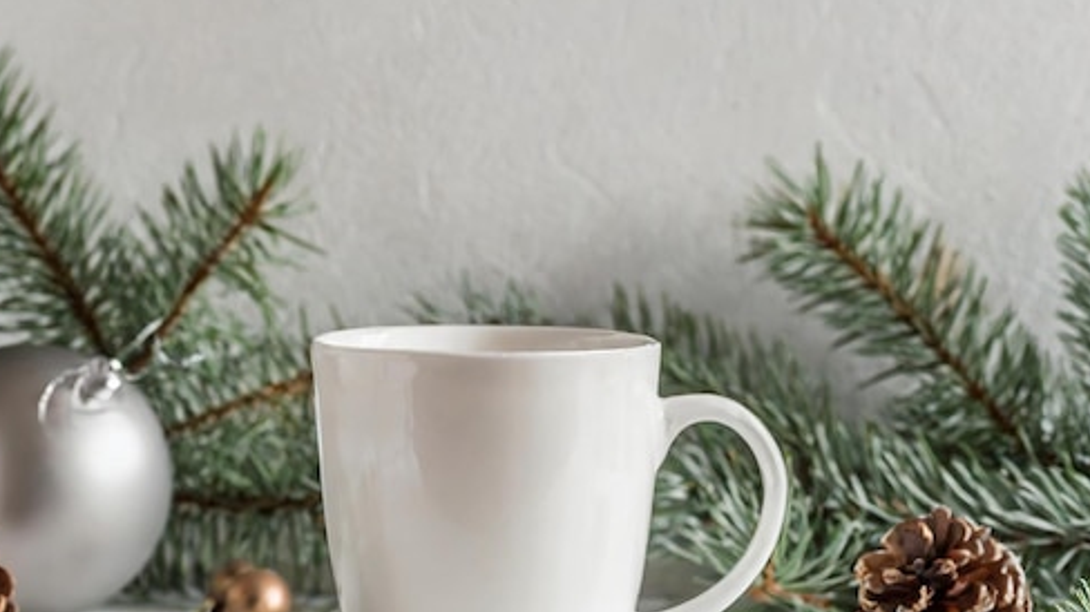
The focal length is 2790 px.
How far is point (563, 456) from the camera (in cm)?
67.6
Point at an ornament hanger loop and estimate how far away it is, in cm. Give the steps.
Pixel: (110, 374)
Opposite edges: (39, 407), (202, 354)
Size in the image = √((202 − 39)² + (407 − 354)²) = 171 px
Real size ≈ 4.9 cm
Distance from the camera = focal length × real size ÷ size in the image = 2790 × 4.9 ÷ 171 = 79.9 cm
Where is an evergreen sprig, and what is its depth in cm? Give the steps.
Pixel: (903, 304)
Opposite edges: (773, 177), (1039, 436)
Size in the image = √((1039 − 773)² + (436 − 177)²) = 371 px
Real size ≈ 11.2 cm
Distance from the camera = focal length × real size ÷ size in the image = 2790 × 11.2 ÷ 371 = 84.2 cm
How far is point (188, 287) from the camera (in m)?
0.845
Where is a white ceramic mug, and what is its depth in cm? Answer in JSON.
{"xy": [505, 510], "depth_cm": 67.4}
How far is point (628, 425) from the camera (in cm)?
68.6
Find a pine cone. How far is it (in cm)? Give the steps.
Pixel: (941, 601)
Opposite edges: (861, 601), (1030, 604)
Size in the image = √((1030 − 861)² + (604 − 601)²) = 169 px
Real size ≈ 4.4 cm
Distance from the camera = focal length × real size ÷ size in the image = 2790 × 4.4 ÷ 169 = 72.6 cm
